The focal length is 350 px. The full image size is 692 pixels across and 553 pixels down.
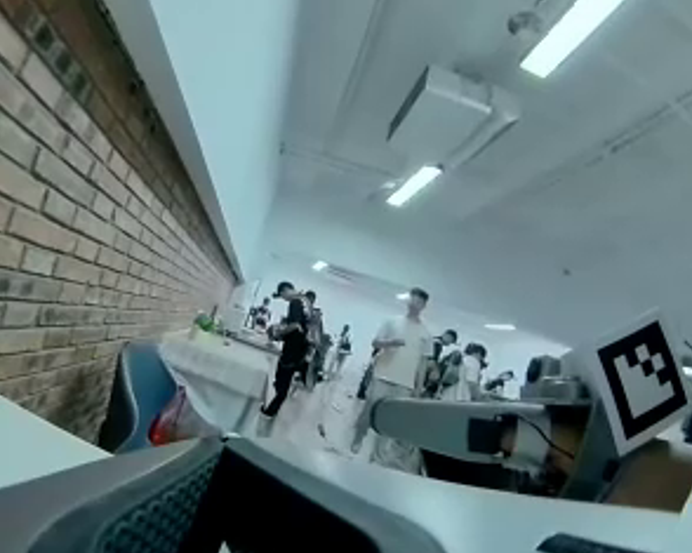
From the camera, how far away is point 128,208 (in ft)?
2.922

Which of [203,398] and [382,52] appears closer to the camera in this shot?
[203,398]

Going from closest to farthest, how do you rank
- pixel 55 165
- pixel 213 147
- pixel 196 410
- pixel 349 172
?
pixel 55 165, pixel 213 147, pixel 196 410, pixel 349 172

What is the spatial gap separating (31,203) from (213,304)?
9.638 feet

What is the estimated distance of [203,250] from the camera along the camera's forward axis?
2157 mm

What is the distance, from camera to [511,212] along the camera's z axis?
4806 millimetres

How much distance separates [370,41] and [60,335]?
9.422 ft

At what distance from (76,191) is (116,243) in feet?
1.001

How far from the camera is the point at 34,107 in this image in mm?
397

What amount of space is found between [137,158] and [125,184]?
0.289 ft

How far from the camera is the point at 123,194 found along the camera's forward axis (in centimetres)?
83.2

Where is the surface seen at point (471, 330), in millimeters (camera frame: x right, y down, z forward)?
(1959, 821, 5727)

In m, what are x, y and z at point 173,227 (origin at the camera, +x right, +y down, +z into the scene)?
(-0.713, -0.213, 1.365)

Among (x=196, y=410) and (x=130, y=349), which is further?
(x=196, y=410)

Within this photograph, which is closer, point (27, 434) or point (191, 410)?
point (27, 434)

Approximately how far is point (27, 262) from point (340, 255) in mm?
4873

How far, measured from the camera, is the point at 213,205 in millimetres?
1579

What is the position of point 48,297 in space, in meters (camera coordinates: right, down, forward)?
(-0.641, 0.052, 0.598)

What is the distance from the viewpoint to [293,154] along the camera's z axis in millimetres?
4336

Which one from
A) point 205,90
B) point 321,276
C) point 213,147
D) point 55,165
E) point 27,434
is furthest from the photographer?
point 321,276

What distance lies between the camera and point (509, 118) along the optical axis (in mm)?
2687

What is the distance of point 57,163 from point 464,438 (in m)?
0.747

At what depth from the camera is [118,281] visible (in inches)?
38.39
